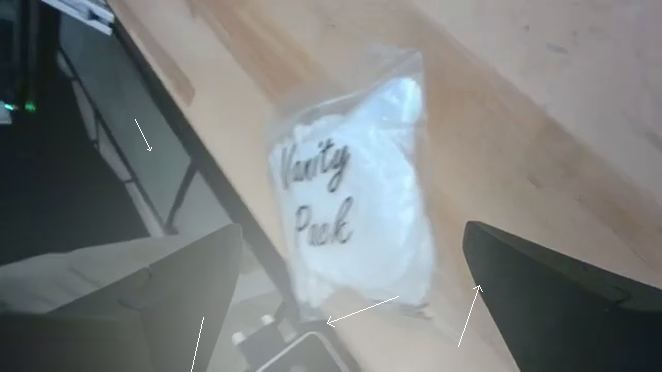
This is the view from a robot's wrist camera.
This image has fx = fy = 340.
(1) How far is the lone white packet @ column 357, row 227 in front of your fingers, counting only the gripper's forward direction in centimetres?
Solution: That'd be 1.4 cm.
